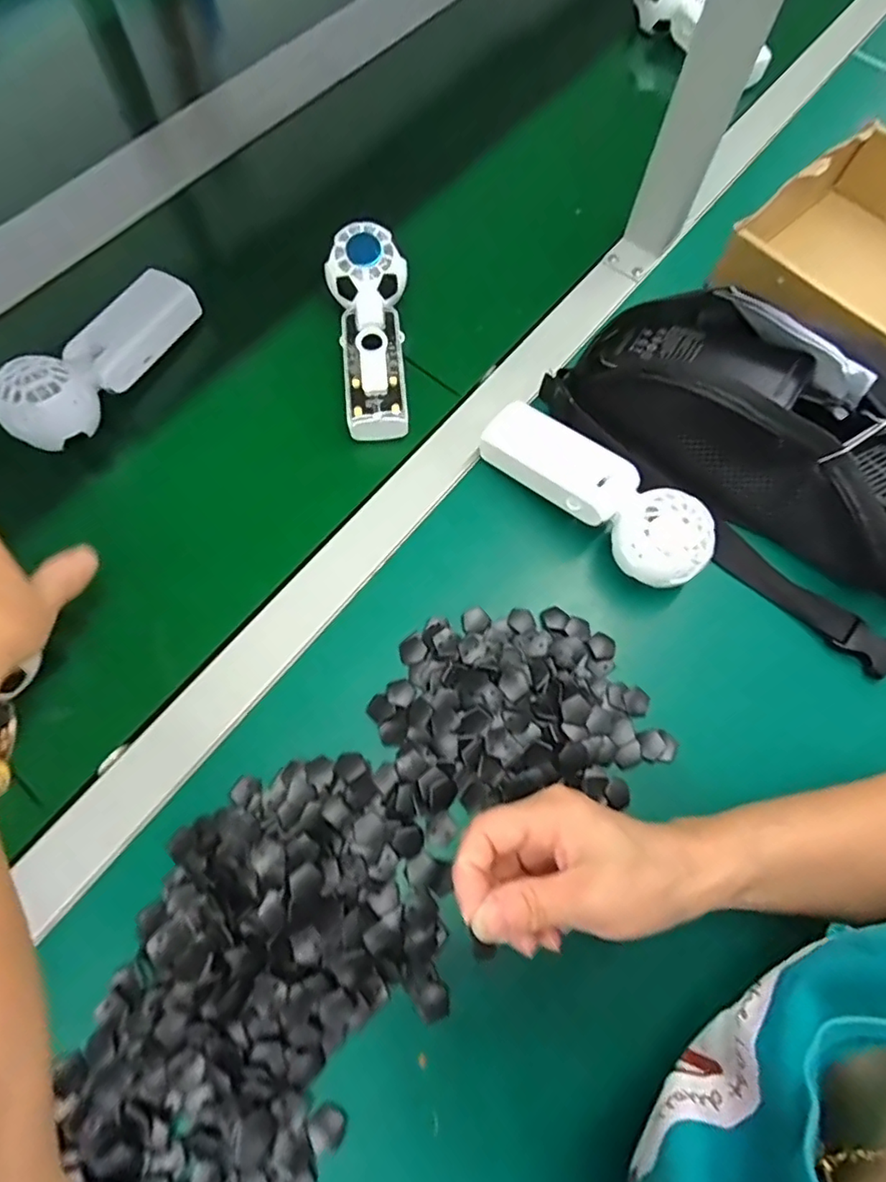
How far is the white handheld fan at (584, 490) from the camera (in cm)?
39.0
